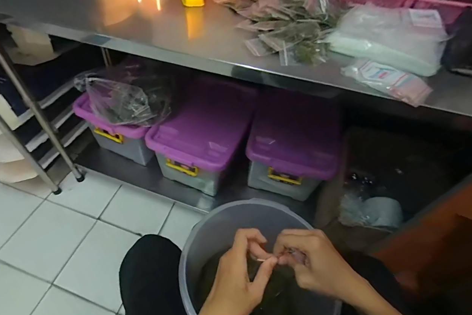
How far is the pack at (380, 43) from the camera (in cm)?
60.6
